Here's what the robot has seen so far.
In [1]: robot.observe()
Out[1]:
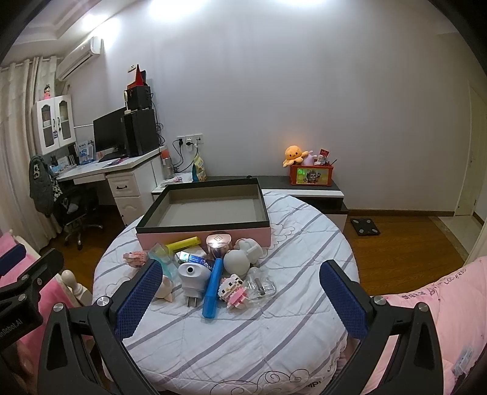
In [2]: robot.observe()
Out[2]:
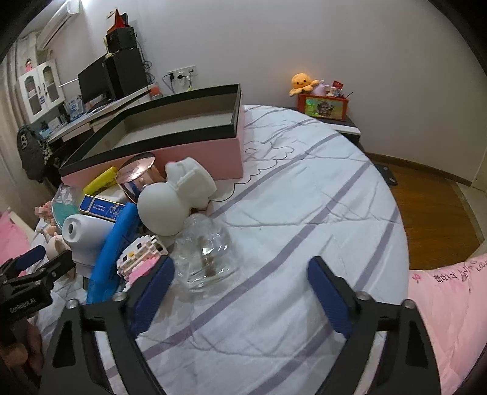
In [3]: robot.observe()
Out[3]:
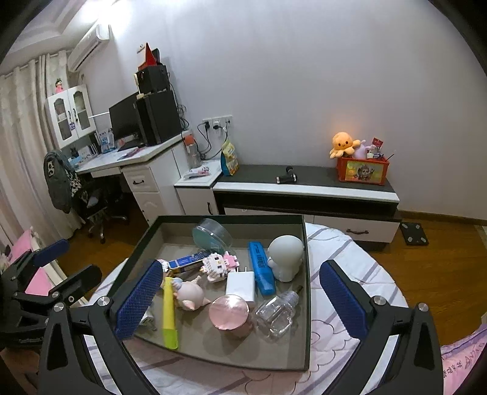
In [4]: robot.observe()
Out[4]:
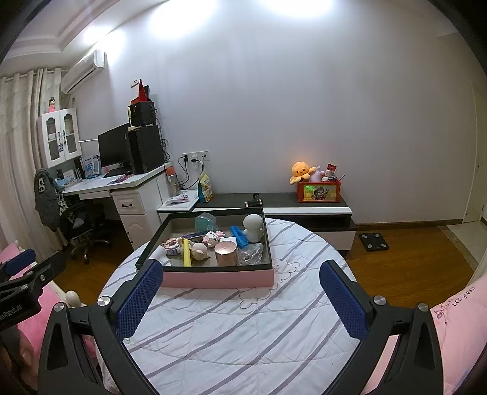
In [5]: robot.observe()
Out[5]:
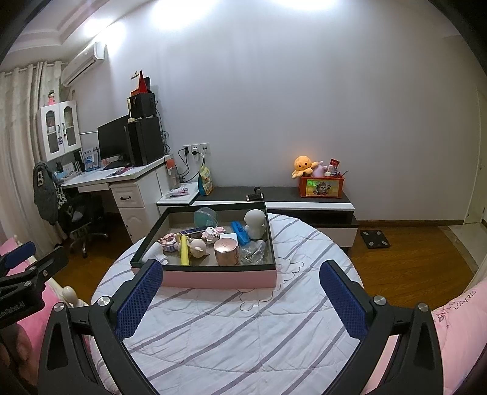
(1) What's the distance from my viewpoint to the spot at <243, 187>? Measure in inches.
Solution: Around 61.4 inches.
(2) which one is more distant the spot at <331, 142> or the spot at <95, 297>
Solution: The spot at <331, 142>.
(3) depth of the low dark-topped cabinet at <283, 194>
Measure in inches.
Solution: Around 54.1 inches.
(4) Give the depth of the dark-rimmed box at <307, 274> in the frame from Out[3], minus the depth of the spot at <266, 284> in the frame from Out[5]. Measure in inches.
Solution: -4.0 inches.
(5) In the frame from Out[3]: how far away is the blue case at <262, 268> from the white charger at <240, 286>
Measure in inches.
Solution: Around 1.8 inches.
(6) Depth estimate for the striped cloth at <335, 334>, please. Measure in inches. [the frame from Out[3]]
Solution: Around 6.9 inches.
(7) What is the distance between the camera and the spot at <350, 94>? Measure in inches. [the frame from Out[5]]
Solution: Around 42.1 inches.
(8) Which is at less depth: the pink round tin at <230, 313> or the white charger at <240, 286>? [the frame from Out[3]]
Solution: The pink round tin.
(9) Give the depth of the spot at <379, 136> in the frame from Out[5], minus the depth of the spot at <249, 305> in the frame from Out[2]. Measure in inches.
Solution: 41.5 inches.
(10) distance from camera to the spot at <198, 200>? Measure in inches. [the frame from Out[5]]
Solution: Around 54.9 inches.
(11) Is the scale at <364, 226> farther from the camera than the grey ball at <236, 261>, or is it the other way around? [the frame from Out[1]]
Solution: The scale.
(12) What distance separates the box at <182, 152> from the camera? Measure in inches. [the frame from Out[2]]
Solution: Around 6.7 inches.
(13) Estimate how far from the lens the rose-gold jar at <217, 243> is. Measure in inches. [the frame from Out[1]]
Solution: Around 12.5 inches.
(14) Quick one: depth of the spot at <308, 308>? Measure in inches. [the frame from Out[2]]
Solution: Around 3.9 inches.
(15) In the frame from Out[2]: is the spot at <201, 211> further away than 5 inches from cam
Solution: Yes.
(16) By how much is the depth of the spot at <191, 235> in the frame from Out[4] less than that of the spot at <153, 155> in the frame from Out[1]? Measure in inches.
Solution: 36.6 inches.
